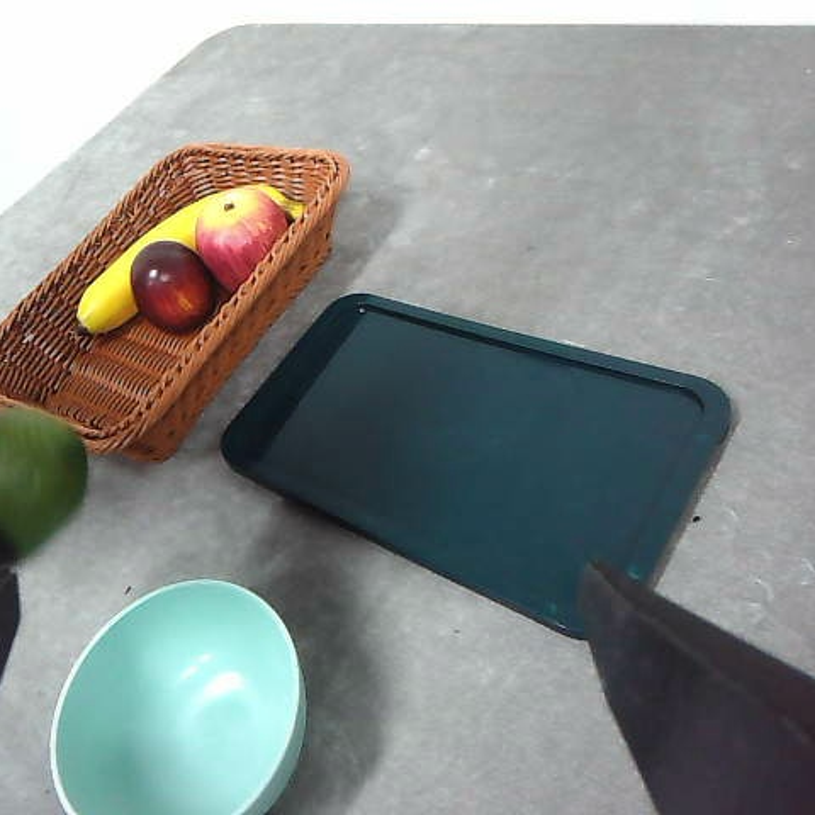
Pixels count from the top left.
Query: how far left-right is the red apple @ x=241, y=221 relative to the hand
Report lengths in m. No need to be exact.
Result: 0.04 metres left to line up with the red apple @ x=241, y=221.
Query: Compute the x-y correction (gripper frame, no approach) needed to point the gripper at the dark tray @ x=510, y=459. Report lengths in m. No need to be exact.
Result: The in-plane displacement from the gripper axis to the dark tray @ x=510, y=459 amounts to 0.12 metres right and 0.11 metres down.
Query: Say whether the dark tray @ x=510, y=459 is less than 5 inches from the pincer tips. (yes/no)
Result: No.
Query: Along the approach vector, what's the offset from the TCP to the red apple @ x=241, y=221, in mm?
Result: Still 444 millimetres.
